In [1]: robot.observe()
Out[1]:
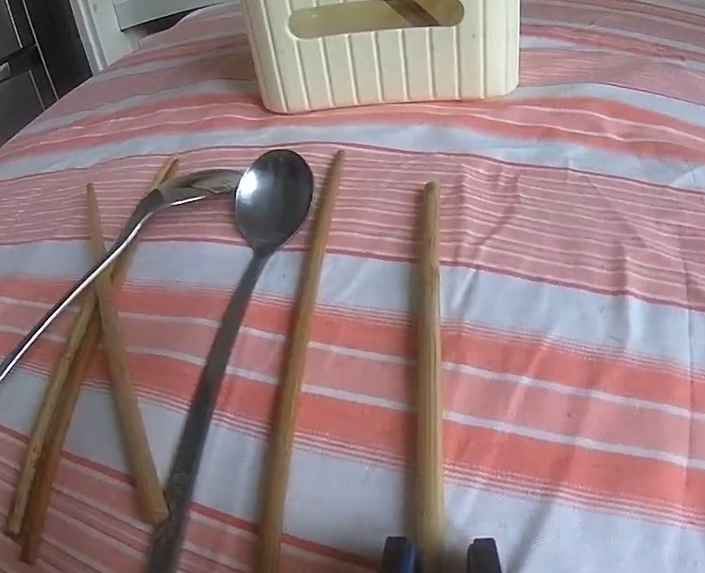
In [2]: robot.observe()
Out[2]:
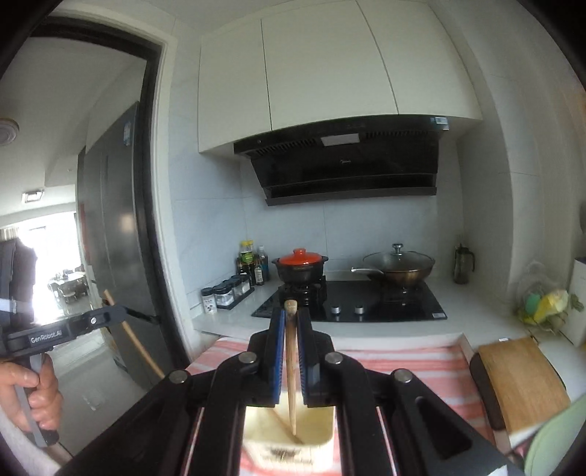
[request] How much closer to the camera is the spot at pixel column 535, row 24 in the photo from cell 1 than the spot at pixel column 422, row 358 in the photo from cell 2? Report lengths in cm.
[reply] 11.0
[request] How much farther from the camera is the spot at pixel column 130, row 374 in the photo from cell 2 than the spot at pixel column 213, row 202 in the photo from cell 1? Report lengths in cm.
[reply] 103.3
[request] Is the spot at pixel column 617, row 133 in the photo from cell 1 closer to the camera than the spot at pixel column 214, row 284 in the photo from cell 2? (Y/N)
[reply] Y.
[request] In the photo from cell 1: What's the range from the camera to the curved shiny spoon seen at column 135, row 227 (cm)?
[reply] 24.5
